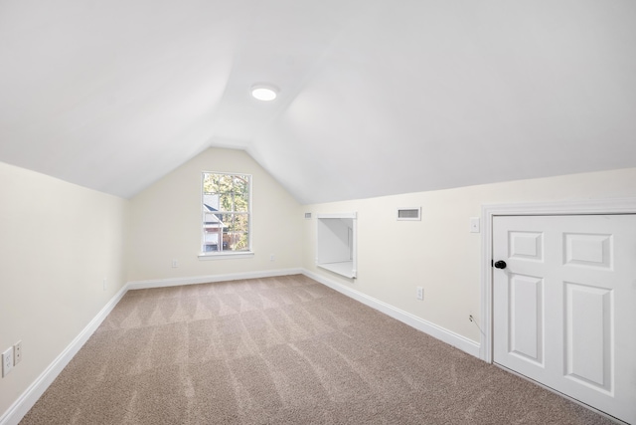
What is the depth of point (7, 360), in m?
1.485
